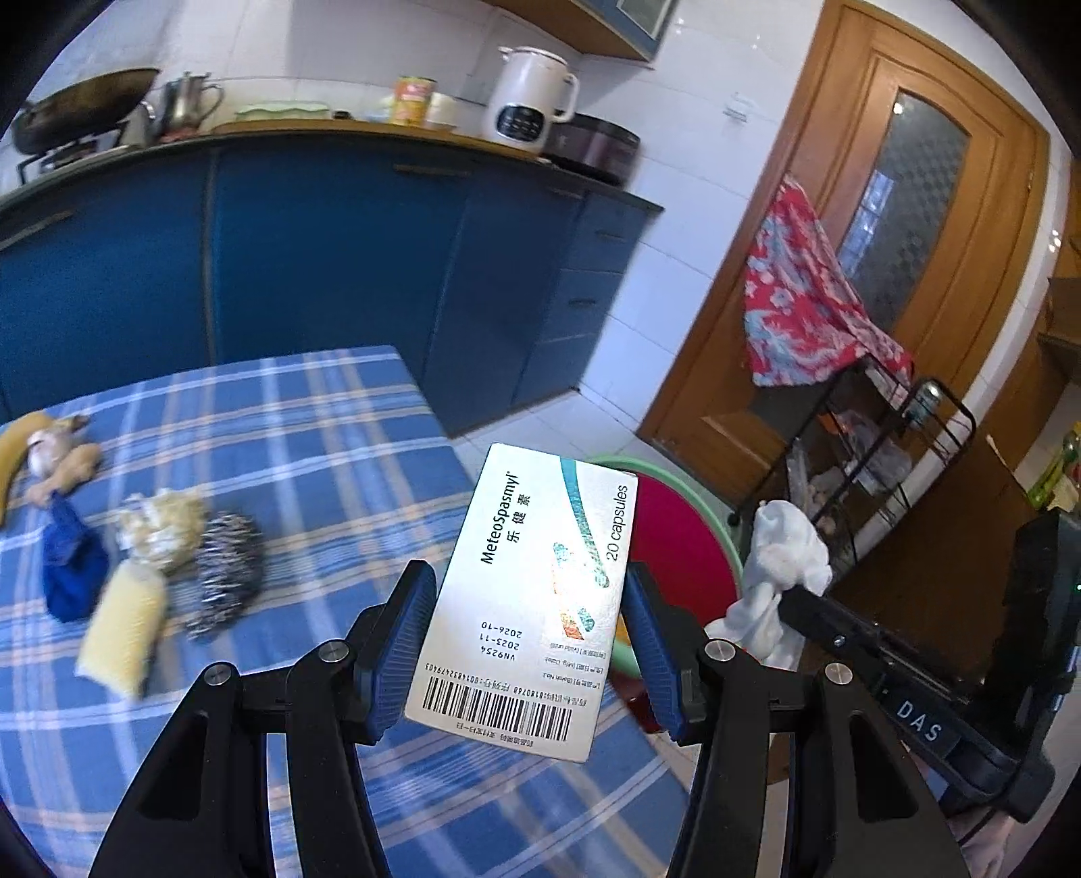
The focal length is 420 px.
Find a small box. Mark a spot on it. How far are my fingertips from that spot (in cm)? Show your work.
Where the fingertips would meet: pixel (530, 569), depth ≈ 13.1 cm
Small box: pixel (512, 668), depth ≈ 9.5 cm
Ahead = object depth − fingertip depth = 9.5 − 13.1 = -3.6 cm
Right of the fingertips ≈ -0.4 cm
Down from the fingertips ≈ 1.7 cm
Total distance = √(ahead² + right² + down²) = √((-3.6)² + (-0.4)² + 1.7²) = 4.0 cm
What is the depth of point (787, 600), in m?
0.151
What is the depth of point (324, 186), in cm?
46.0
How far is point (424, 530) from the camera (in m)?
0.287
